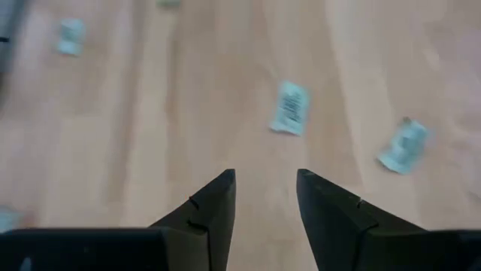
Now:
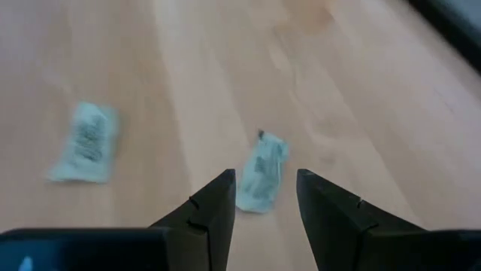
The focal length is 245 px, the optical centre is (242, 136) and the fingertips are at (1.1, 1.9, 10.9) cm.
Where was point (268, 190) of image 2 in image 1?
[408, 160]
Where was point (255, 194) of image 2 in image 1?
[399, 161]
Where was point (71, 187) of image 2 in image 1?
[281, 136]
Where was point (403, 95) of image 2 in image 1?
out of view
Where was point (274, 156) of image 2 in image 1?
[416, 138]
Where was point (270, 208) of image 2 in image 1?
[408, 171]
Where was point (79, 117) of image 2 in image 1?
[284, 92]
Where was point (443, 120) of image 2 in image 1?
out of view
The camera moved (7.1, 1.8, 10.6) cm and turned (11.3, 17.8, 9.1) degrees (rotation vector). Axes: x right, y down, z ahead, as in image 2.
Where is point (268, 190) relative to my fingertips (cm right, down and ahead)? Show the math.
Match in image 1: (408, 160)
Lens distortion: small
Corrected for the turn = (408, 160) rotated by (-11.3, -17.8, -9.1) degrees = (322, 185)
Shift in x = 322 - 268 = 54 px
Pixels from centre = 322 - 242 = 80 px
Depth = (focal length × move right - pixels from centre × move ahead) / shift = (245 × 7.1 - 80 × 10.6) / 54 = (1739.5 - 848) / 54 = 891.5 / 54 = 16.5 cm
Right of the camera = (x - centre x) × depth / focal length = (268 - 242) × 16.5 / 245 = 1.8 cm
Down from the camera = (y - centre y) × depth / focal length = (190 - 136) × 16.5 / 245 = 3.6 cm
From the fingertips = (right, down, depth) - fingertips = (1.8, 3.6, 16.5) - (1.1, 1.9, 10.9) = (0.7, 1.7, 5.6) cm
Between the fingers? no
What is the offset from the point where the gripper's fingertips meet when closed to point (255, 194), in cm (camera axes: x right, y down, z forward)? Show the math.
Match in image 1: (399, 161)
Lens distortion: small
Corrected for the turn = (399, 161) rotated by (-11.3, -17.8, -9.1) degrees = (315, 188)
Shift in x = 315 - 255 = 60 px
Pixels from centre = 315 - 242 = 73 px
Depth = (focal length × move right - pixels from centre × move ahead) / shift = (245 × 7.1 - 73 × 10.6) / 60 = (1739.5 - 773.8) / 60 = 965.7 / 60 = 16.1 cm
Right of the camera = (x - centre x) × depth / focal length = (255 - 242) × 16.1 / 245 = 0.9 cm
Down from the camera = (y - centre y) × depth / focal length = (194 - 136) × 16.1 / 245 = 3.8 cm
From the fingertips = (right, down, depth) - fingertips = (0.9, 3.8, 16.1) - (1.1, 1.9, 10.9) = (-0.2, 1.9, 5.2) cm
Between the fingers? no
